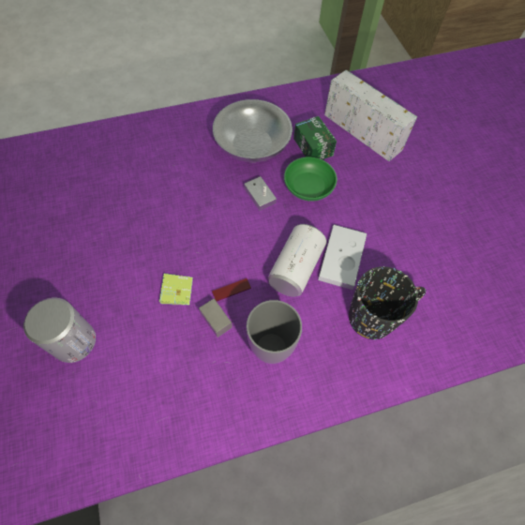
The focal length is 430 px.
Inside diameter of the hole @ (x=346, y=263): 3 cm
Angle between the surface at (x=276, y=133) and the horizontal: 35 deg
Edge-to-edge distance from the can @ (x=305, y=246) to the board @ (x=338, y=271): 1 cm
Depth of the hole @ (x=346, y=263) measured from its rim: 1 cm
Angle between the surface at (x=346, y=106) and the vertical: 0 deg
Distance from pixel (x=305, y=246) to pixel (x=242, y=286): 14 cm
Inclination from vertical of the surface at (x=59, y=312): 90 deg
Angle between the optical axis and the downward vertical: 28 deg
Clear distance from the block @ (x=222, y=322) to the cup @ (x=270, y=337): 4 cm
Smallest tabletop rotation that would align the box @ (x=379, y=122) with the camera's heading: 46 deg
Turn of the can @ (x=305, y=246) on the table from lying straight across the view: 64 deg
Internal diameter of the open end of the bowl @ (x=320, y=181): 10 cm
